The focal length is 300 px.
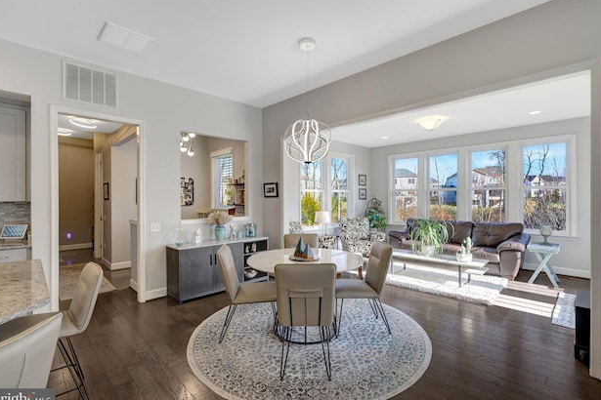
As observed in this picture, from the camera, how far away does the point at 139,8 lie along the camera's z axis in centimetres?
253

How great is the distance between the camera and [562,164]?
214 inches

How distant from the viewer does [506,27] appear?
2.69 meters

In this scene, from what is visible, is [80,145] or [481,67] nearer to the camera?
[481,67]

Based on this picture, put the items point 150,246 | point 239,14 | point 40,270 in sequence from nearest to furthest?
point 40,270 < point 239,14 < point 150,246

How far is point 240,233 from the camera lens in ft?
15.7

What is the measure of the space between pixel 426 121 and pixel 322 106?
188 cm

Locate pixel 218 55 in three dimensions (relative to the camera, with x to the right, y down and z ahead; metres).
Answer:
(-0.93, -1.65, 3.39)

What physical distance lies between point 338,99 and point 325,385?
342 cm

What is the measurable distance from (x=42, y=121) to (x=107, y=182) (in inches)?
122

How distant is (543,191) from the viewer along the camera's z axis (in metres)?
5.62

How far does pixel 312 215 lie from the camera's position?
20.7 ft

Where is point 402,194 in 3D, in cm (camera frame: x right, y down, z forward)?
(263, -14, 771)

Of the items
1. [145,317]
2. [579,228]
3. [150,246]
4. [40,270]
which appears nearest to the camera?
[40,270]

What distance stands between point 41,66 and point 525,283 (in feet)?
23.2

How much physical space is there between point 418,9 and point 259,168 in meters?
3.40

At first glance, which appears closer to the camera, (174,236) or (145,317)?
(145,317)

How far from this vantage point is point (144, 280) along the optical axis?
3.94 meters

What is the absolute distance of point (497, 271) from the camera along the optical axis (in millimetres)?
4942

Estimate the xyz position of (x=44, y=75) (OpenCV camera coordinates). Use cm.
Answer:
(-277, -134, 322)

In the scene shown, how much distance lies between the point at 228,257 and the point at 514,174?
19.4 feet

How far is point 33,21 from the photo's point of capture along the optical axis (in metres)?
2.71

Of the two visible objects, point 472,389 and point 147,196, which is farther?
point 147,196
